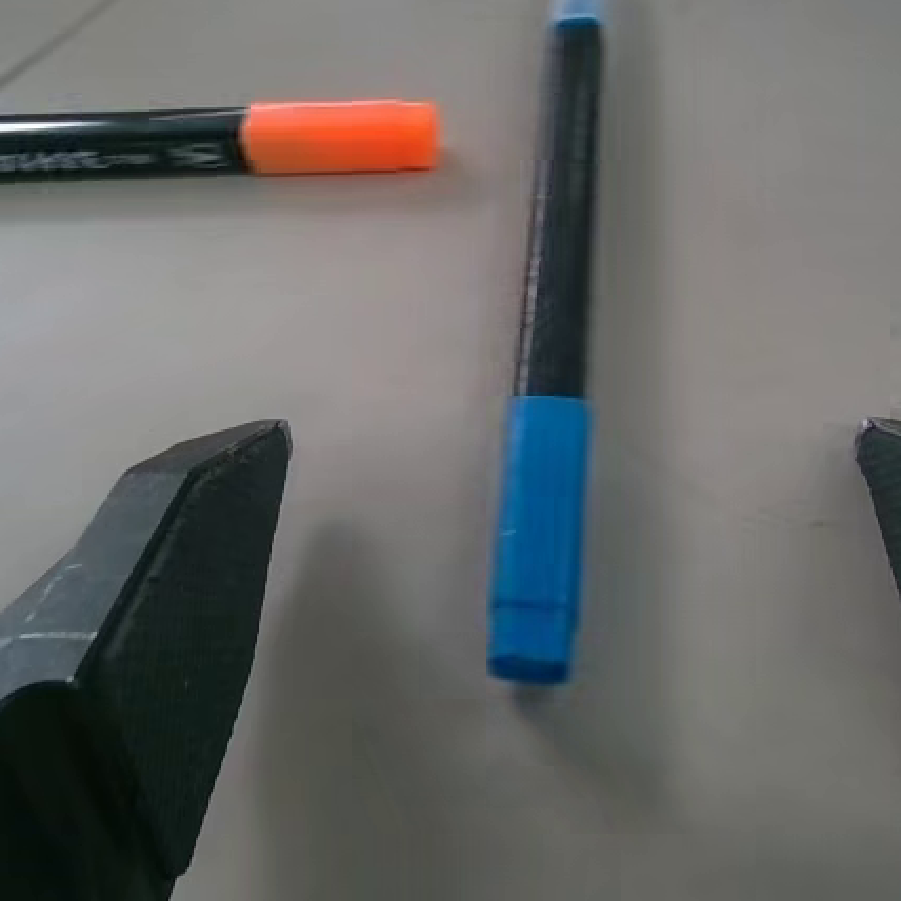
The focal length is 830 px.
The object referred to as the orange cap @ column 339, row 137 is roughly 3.6 cm long.
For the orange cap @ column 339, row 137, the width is 1.2 cm.
